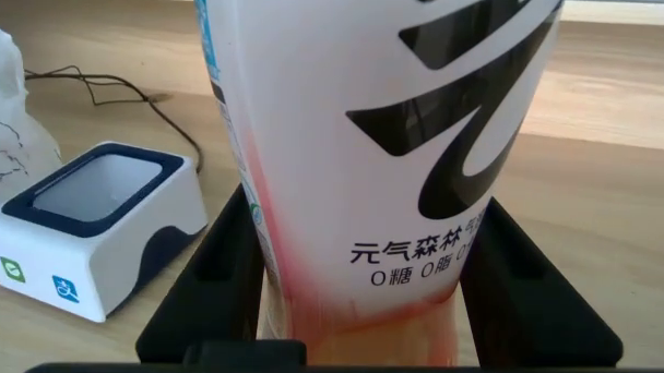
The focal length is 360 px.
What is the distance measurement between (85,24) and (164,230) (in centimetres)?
56.0

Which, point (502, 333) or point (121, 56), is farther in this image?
point (121, 56)

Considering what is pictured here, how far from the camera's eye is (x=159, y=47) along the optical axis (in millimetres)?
599

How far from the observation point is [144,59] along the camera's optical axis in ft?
2.050

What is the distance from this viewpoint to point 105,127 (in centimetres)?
50.7

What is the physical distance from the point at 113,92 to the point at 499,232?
0.675 metres

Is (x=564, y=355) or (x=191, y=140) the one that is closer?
(x=564, y=355)

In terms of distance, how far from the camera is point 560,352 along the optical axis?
0.216ft

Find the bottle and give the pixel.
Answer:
(378,154)

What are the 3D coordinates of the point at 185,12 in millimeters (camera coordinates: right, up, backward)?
(-230, 273, -555)

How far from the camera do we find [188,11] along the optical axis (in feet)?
1.811

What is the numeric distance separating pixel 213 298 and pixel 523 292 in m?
0.068

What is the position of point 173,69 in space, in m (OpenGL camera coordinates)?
(-0.278, 0.206, -0.621)

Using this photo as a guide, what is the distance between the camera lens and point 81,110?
0.551 meters

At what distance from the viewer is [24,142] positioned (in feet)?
1.088

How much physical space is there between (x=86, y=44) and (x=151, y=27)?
15.5 cm

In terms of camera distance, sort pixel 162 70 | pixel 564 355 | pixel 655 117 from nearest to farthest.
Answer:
pixel 564 355 → pixel 655 117 → pixel 162 70

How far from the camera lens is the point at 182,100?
577mm
